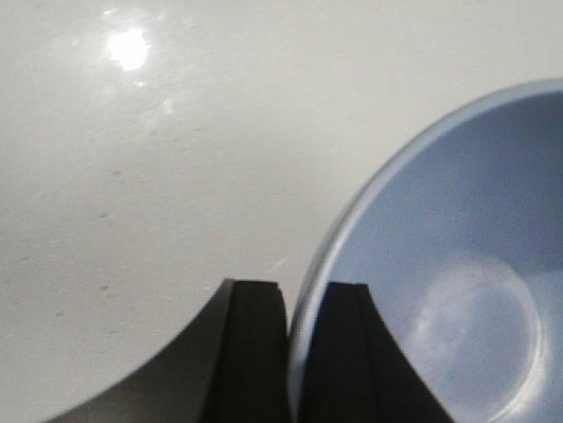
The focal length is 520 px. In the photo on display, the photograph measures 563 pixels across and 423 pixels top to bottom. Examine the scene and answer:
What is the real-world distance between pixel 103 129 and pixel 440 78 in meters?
0.184

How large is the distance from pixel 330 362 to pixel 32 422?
0.211m

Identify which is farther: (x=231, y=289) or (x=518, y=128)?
(x=518, y=128)

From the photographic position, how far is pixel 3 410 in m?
0.244

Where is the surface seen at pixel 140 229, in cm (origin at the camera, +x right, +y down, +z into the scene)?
(-7.0, 0.9, 26.2)

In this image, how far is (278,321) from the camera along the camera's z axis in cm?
9.9

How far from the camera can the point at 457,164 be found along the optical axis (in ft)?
0.462

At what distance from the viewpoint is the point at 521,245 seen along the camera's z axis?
0.159m

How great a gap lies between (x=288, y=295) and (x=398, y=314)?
112mm

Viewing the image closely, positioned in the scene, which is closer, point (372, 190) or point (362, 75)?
point (372, 190)

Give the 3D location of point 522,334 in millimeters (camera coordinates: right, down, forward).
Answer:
(76, 39, 164)

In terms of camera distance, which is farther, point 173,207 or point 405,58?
point 405,58

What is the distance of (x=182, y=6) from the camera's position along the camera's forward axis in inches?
11.13

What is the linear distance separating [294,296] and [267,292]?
0.155 metres

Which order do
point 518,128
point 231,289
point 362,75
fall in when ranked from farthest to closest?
point 362,75 > point 518,128 > point 231,289

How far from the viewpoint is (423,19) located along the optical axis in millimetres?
296

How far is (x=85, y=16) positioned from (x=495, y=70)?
226 millimetres

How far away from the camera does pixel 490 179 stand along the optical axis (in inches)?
5.74

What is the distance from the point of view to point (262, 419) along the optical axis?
0.247ft

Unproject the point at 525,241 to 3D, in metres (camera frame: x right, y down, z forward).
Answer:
(0.074, 0.009, 0.158)

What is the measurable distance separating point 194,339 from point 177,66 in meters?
0.216

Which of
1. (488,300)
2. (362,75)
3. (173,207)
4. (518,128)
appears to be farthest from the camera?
(362,75)

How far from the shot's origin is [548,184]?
14.9 centimetres
